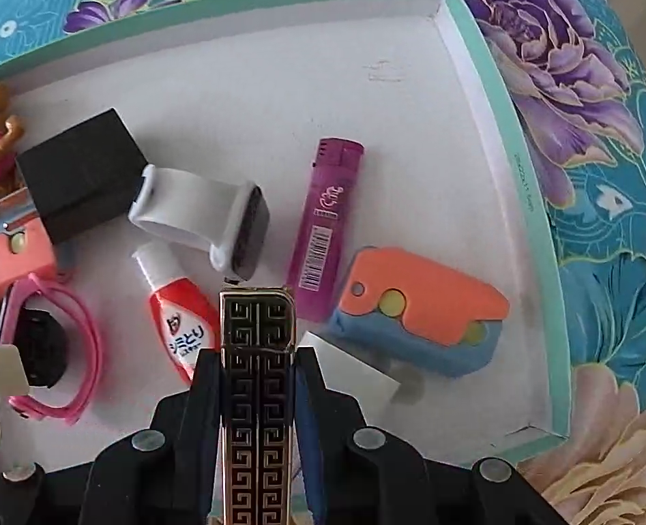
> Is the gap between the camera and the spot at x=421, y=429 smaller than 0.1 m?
No.
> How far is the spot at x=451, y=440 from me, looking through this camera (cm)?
17.5 cm.
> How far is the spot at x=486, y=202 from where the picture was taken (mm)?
192 mm.
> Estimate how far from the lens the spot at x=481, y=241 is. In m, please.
0.189 m.
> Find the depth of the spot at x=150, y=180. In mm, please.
123 mm.
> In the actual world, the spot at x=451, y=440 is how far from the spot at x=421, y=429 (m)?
0.016 m.
